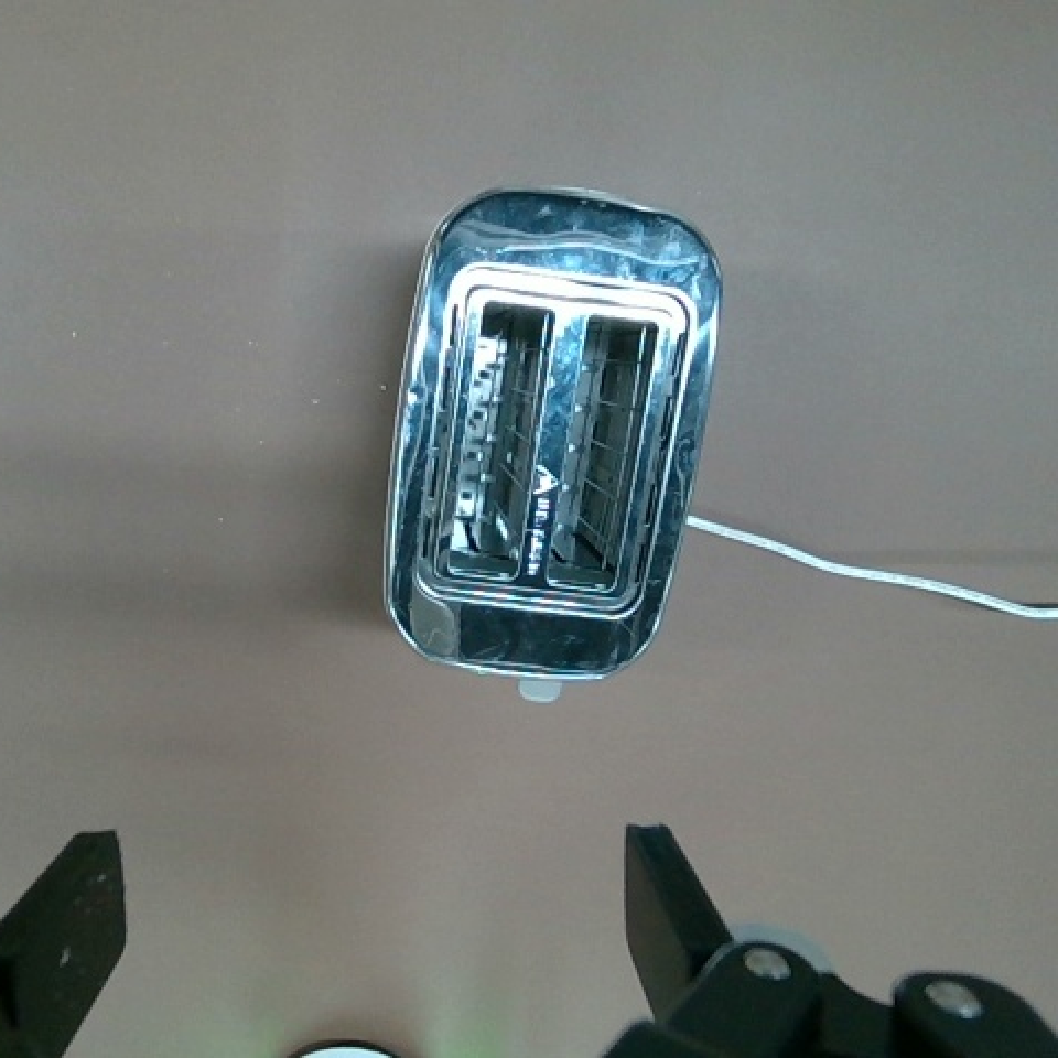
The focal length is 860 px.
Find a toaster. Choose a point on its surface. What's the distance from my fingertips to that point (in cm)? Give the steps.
Where the fingertips would meet: pixel (374, 843), depth ~ 16.4 cm
Toaster: pixel (554, 488), depth ~ 43.7 cm
Forward = object depth - fingertip depth = 43.7 - 16.4 = 27.3 cm
Right of the fingertips ~ 7.4 cm
Down from the fingertips ~ -8.2 cm
Straight-line distance = sqrt(forward**2 + right**2 + down**2) = sqrt(27.3**2 + 7.4**2 + (-8.2)**2) = 29.4 cm
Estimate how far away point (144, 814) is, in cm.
66.5
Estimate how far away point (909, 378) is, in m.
0.60
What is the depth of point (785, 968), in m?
0.10
